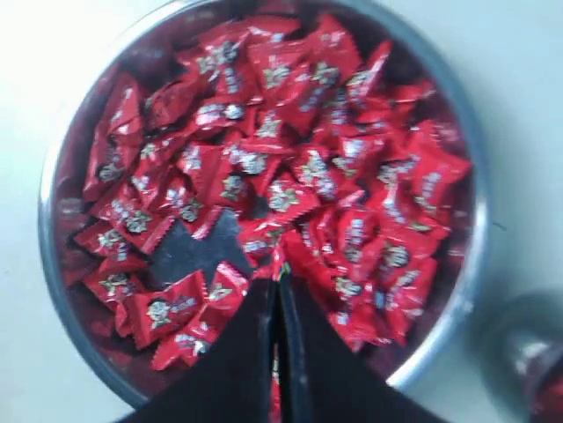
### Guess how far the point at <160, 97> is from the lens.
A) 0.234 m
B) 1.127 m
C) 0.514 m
A

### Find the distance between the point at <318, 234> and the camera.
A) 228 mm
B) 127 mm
A

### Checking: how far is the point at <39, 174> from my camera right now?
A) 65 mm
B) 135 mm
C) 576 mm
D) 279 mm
D

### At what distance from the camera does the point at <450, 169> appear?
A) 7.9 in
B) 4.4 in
A

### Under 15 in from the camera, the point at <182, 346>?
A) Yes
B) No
A

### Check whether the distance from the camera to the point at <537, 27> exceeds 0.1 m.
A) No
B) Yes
B

